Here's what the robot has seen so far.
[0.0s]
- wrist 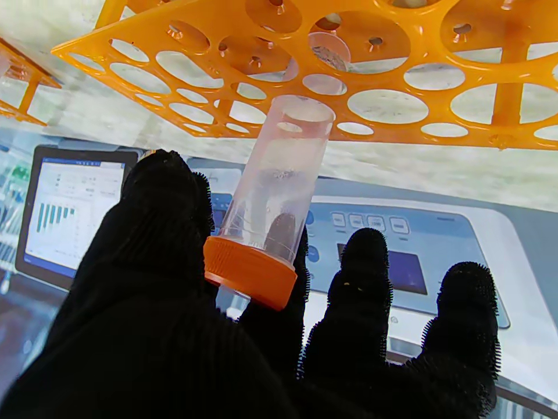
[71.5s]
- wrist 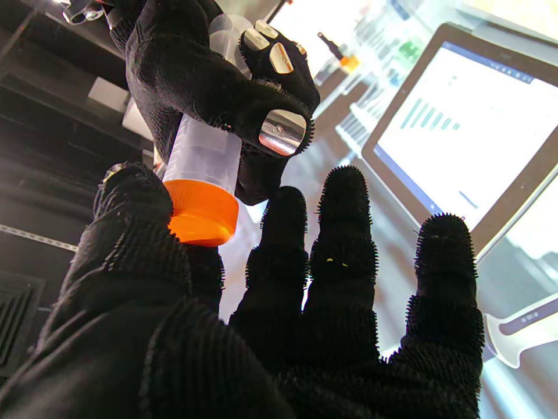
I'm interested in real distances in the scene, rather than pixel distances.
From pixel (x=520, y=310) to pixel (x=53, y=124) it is 3974 mm.
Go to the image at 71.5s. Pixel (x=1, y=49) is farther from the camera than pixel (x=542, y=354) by 2945 mm.
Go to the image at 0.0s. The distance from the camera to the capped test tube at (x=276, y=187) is 120 mm.
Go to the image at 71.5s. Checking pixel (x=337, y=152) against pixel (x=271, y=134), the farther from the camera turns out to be pixel (x=337, y=152).
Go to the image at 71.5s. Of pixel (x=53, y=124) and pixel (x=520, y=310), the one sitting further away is pixel (x=53, y=124).
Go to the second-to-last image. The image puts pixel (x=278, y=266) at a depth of 109 mm.
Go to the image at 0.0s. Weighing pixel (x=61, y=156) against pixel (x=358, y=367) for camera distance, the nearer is pixel (x=358, y=367).
